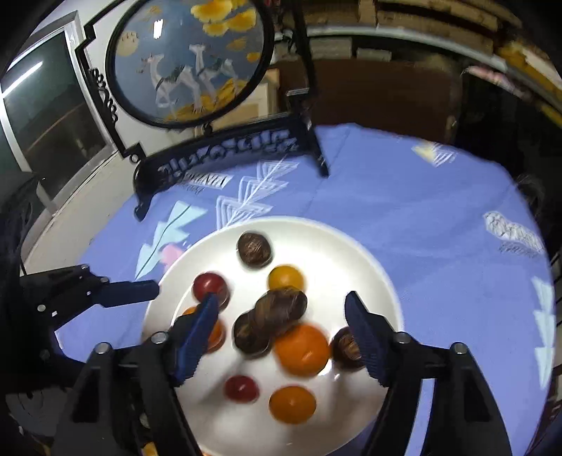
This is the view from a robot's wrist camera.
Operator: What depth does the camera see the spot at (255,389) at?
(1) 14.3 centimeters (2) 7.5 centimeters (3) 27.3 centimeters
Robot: 1
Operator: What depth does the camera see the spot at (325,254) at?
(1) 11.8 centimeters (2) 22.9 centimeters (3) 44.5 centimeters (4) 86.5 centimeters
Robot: 2
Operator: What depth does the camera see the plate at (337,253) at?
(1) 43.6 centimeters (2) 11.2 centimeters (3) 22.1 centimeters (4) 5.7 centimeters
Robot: 3
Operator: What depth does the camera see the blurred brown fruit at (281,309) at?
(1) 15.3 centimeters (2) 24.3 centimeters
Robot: 1
